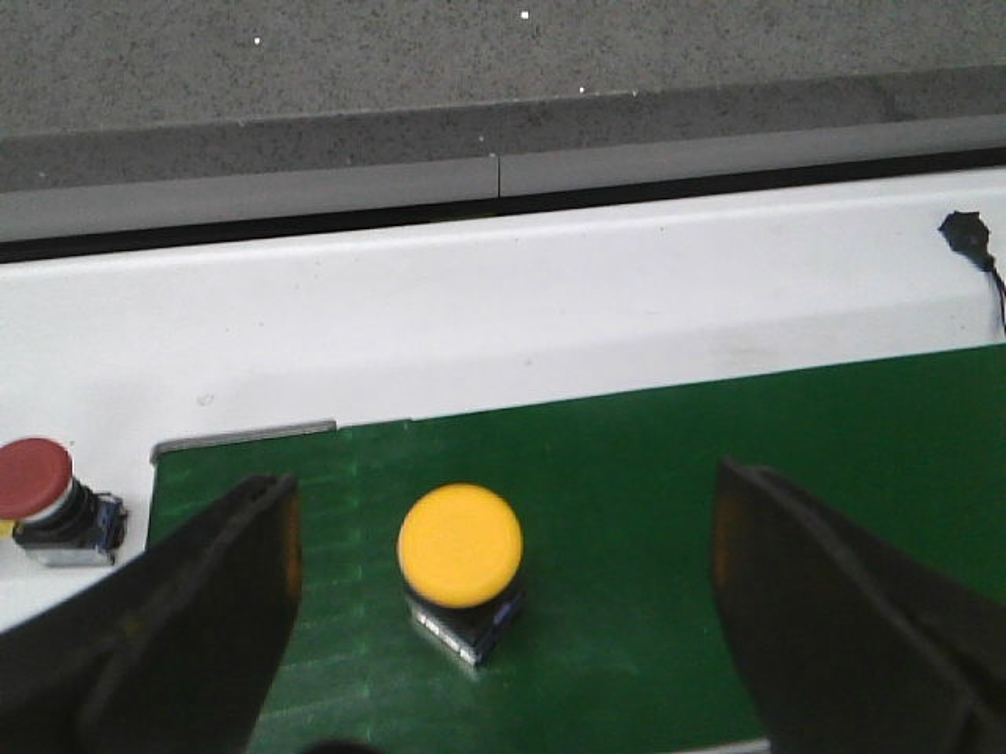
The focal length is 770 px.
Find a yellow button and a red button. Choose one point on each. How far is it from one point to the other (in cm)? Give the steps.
Yellow button: at (459, 538), depth ~ 23.6 cm
Red button: at (36, 467), depth ~ 32.4 cm
Difference in the image plane ~ 18.0 cm
Depth difference = 32.4 - 23.6 = 8.8 cm
Straight-line distance = sqrt(difference in the image plane**2 + depth difference**2) = sqrt(18.0**2 + 8.8**2) = 20.0 cm
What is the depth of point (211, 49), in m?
0.446
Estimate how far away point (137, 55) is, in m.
0.442
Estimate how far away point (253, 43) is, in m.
0.450
